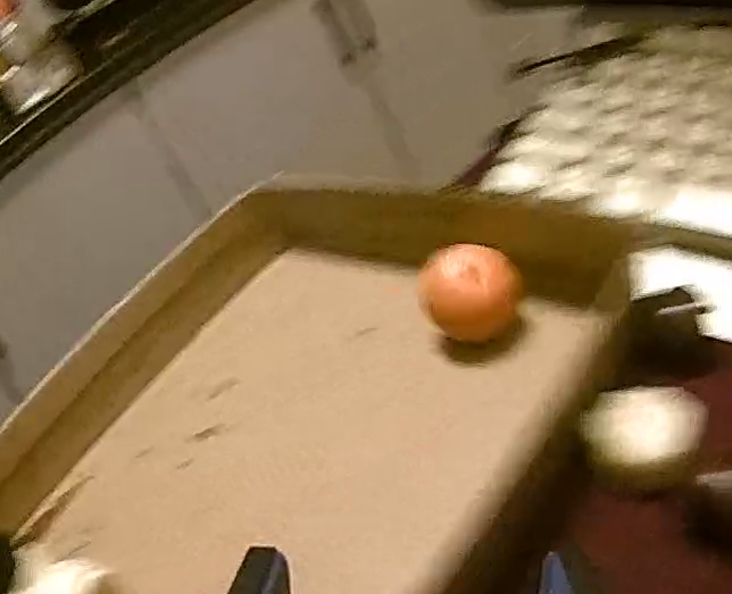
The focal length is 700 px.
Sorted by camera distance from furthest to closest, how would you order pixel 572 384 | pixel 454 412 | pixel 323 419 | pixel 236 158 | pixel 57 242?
pixel 236 158
pixel 57 242
pixel 323 419
pixel 454 412
pixel 572 384

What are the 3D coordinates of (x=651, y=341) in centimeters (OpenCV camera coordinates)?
(8.7, 1.2, 20.3)

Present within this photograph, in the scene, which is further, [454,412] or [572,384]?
[454,412]

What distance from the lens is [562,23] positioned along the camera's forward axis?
1425mm

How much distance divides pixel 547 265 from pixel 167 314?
17.0 cm

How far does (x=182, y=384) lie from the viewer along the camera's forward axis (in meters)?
0.29

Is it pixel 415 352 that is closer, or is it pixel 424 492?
pixel 424 492

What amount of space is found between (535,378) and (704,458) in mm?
62

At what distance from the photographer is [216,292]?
0.33 metres

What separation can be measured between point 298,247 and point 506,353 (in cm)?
13.8

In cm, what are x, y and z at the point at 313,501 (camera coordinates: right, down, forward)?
(-1.7, 6.4, 21.5)

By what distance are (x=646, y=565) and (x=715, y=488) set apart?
0.092 ft

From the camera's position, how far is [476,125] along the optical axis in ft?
4.36

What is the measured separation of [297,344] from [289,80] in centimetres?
84.8

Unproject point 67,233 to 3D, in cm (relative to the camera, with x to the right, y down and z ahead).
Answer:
(-39.3, -9.2, 86.8)

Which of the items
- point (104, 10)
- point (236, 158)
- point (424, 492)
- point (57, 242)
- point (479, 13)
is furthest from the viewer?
point (479, 13)

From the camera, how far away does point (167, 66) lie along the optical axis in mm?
914

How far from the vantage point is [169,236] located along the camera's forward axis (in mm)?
973

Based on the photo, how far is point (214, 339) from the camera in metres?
0.31

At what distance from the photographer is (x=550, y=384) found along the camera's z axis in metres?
0.22

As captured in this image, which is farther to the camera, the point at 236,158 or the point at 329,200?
the point at 236,158

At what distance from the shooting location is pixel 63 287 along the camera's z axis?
87.7cm

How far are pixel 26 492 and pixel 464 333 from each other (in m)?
0.20
